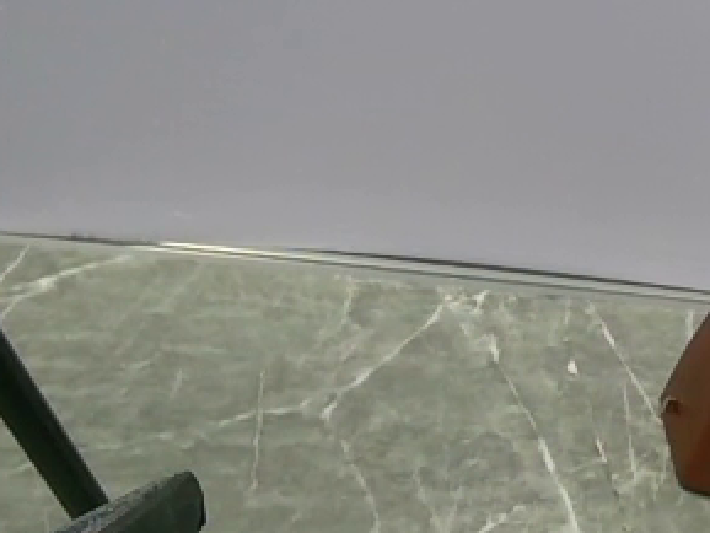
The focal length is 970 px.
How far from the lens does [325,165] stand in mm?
753

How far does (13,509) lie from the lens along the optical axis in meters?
0.527

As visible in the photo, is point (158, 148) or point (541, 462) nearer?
point (541, 462)

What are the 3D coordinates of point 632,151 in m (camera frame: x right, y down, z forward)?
(0.216, -0.091, 0.744)

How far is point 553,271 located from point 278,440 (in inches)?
12.53

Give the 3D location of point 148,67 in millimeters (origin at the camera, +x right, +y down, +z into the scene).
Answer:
(-138, -134, 712)

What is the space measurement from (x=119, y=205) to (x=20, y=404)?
491 millimetres

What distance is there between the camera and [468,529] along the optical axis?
1.806ft

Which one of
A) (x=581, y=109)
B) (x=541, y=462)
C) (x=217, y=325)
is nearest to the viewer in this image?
(x=541, y=462)

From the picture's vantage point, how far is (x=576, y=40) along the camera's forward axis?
0.696 meters

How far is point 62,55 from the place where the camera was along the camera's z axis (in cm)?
70.7

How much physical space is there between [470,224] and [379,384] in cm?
19.1

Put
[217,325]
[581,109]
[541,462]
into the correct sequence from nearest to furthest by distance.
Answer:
[541,462] < [217,325] < [581,109]

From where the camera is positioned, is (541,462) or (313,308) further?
(313,308)

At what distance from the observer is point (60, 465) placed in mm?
309

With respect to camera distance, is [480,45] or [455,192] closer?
[480,45]

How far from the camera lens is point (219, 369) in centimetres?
64.0

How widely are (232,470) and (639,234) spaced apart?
1.325 ft

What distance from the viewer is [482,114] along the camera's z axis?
28.70 inches

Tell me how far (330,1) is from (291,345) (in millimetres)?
233

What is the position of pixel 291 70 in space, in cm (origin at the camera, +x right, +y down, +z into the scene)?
(-4.2, -13.6, 71.2)

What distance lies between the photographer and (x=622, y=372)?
0.696 m

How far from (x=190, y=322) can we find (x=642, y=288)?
37.6cm
